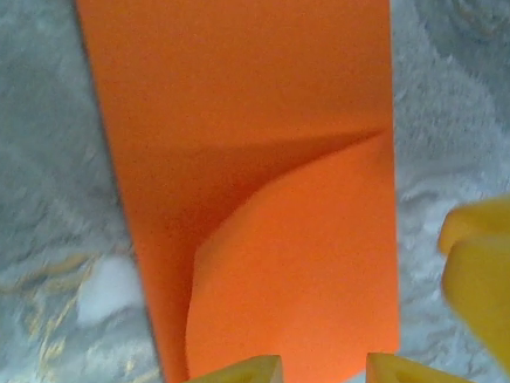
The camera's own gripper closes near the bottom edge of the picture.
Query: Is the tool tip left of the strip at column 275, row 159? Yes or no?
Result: No.
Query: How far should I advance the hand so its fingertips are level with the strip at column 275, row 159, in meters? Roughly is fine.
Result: 0.07m.
